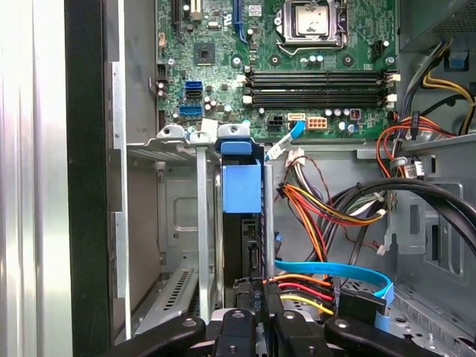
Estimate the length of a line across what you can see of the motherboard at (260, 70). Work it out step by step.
True span: about 24.1 cm
Endpoints: (157, 70), (394, 70)
Apparent span = 394 - 157 = 237 px
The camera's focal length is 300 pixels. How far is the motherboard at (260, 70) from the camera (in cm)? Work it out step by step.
Depth = focal length * true span / apparent span = 300 * 24.1 / 237 = 30.5 cm
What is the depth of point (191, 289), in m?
0.248
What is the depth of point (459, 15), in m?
0.247
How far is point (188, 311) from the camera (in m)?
0.212
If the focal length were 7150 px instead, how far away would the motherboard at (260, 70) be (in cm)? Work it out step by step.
Depth = focal length * true span / apparent span = 7150 * 24.1 / 237 = 727.1 cm
